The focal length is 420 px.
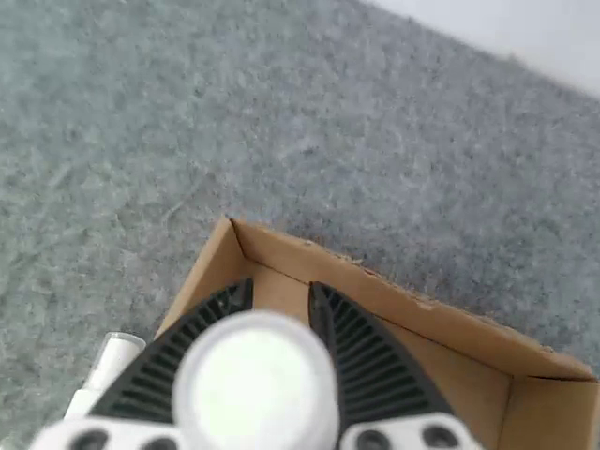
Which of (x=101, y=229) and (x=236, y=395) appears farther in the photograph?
(x=101, y=229)

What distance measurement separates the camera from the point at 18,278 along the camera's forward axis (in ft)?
0.955

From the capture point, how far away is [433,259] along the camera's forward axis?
0.326 m

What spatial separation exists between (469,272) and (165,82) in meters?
0.287

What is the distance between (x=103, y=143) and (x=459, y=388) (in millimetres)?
312

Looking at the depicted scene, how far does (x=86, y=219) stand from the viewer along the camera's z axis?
0.303 metres

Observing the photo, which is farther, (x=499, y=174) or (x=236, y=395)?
(x=499, y=174)

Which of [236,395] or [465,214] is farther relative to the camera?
[465,214]

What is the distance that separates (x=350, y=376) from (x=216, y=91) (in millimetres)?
307

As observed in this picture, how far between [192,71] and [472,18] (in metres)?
0.249

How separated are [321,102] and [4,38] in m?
0.269

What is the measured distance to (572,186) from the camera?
14.21 inches

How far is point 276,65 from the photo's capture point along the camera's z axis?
0.372 m

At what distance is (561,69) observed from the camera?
0.382 m

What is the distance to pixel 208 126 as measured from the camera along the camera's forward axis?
341mm

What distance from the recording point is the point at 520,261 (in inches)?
12.96

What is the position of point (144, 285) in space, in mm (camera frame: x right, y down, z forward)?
(-113, 41, 294)

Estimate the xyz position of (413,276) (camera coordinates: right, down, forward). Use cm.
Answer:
(8.0, 3.8, 32.1)

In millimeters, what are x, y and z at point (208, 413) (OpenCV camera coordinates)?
(-19, 35, 79)

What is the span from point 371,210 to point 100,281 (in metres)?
0.204

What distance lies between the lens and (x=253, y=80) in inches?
14.28
